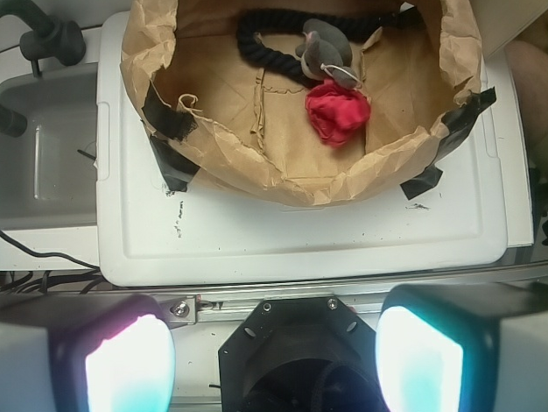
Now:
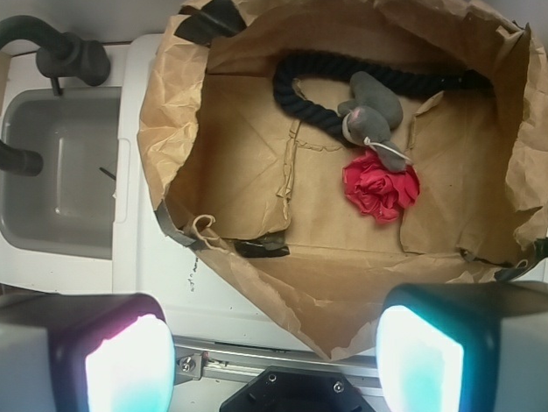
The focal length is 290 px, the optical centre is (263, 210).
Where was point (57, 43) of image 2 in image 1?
[40, 20]
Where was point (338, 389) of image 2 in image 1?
[332, 306]
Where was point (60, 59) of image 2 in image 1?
[42, 36]
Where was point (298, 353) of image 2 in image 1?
[290, 283]
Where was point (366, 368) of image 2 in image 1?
[357, 285]
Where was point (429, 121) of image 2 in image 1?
[375, 57]
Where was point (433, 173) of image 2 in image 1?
[386, 101]
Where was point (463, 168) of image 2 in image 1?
[411, 94]
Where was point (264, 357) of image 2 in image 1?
[257, 290]
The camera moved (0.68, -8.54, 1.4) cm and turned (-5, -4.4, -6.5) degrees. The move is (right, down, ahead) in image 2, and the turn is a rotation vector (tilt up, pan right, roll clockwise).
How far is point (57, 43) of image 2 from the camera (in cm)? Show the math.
In image 1: (40, 20)
Lens distortion: too large to triangulate
Estimated depth ≈ 24.3 cm
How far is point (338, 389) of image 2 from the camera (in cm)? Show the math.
In image 1: (332, 306)
Lens distortion: too large to triangulate
Estimated depth ≈ 24.9 cm
